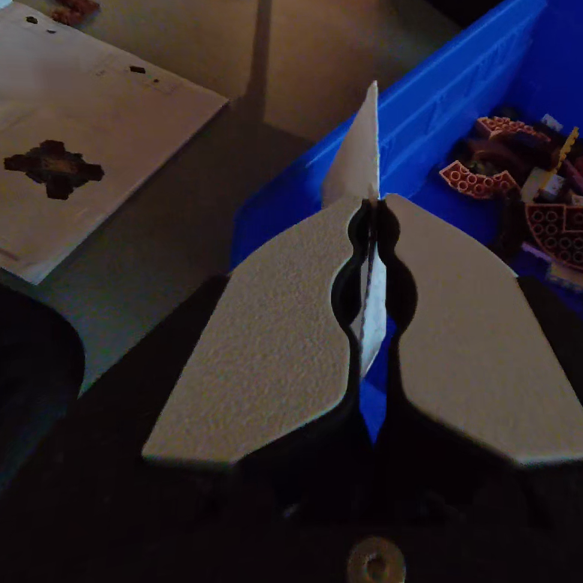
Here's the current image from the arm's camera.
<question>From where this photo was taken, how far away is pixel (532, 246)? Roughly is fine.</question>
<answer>28 cm</answer>
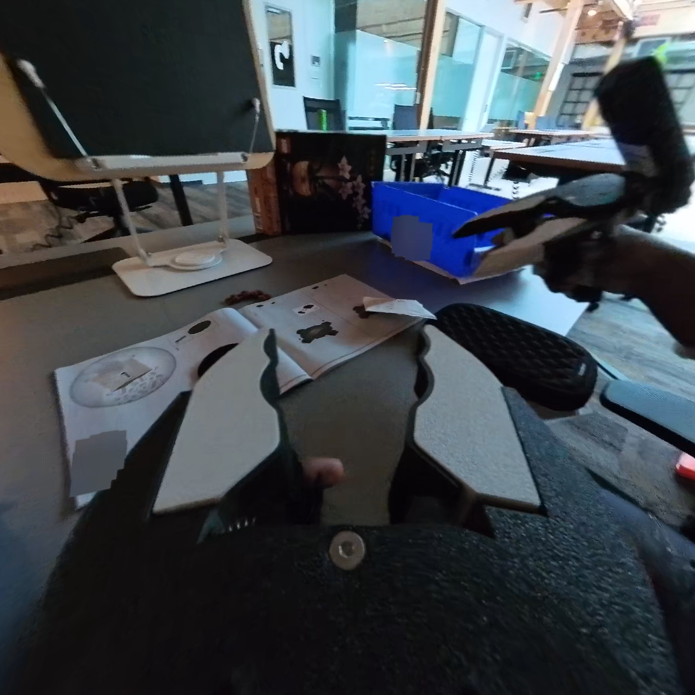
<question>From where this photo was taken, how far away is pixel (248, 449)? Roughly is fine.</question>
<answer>7 cm</answer>
